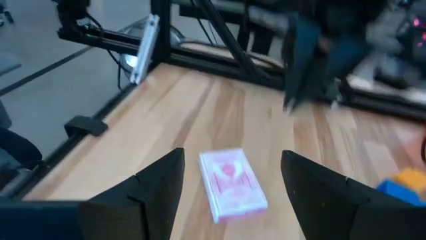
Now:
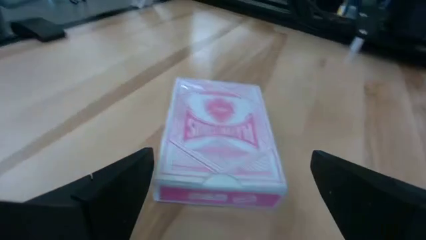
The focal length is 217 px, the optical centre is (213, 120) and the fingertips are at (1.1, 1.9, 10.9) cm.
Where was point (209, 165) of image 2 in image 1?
[234, 203]
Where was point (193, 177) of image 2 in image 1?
[230, 210]
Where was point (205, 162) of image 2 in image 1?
[232, 202]
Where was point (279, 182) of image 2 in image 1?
[264, 202]
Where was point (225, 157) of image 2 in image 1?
[239, 196]
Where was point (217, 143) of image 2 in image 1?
[234, 190]
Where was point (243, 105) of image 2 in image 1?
[238, 164]
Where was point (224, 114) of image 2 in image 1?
[231, 172]
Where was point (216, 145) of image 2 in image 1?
[234, 191]
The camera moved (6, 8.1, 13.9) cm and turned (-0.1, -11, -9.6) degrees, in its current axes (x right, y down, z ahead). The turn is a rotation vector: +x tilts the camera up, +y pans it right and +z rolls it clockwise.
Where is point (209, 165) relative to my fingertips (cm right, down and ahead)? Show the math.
In image 1: (234, 203)
Lens distortion: small
With the camera's turn undone = (234, 203) rotated by (0.1, 11, 9.6) degrees = (262, 211)
Shift in x = 262 − 209 = 53 px
Pixels from centre = 262 − 213 = 49 px
Depth = (focal length × move right − pixels from centre × move ahead) / shift = (217 × 6 − 49 × 13.9) / 53 = (1302 − 681.1) / 53 = 620.9 / 53 = 11.7 cm
Right of the camera = (x − centre x) × depth / focal length = (209 − 213) × 11.7 / 217 = -0.2 cm
Down from the camera = (y − centre y) × depth / focal length = (165 − 120) × 11.7 / 217 = 2.4 cm
Offset = (right, down, depth) − fingertips = (-0.2, 2.4, 11.7) − (1.1, 1.9, 10.9) = (-1.3, 0.5, 0.8) cm
Between the fingers? maybe
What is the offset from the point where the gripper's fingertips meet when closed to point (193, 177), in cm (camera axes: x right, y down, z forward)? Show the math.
In image 1: (230, 210)
Lens distortion: small
With the camera's turn undone = (230, 210) rotated by (0.1, 11, 9.6) degrees = (257, 217)
Shift in x = 257 − 193 = 64 px
Pixels from centre = 257 − 213 = 44 px
Depth = (focal length × move right − pixels from centre × move ahead) / shift = (217 × 6 − 44 × 13.9) / 64 = (1302 − 611.6) / 64 = 690.4 / 64 = 10.8 cm
Right of the camera = (x − centre x) × depth / focal length = (193 − 213) × 10.8 / 217 = -1.0 cm
Down from the camera = (y − centre y) × depth / focal length = (177 − 120) × 10.8 / 217 = 2.8 cm
Offset = (right, down, depth) − fingertips = (-1.0, 2.8, 10.8) − (1.1, 1.9, 10.9) = (-2.1, 0.9, -0.1) cm
Between the fingers? maybe
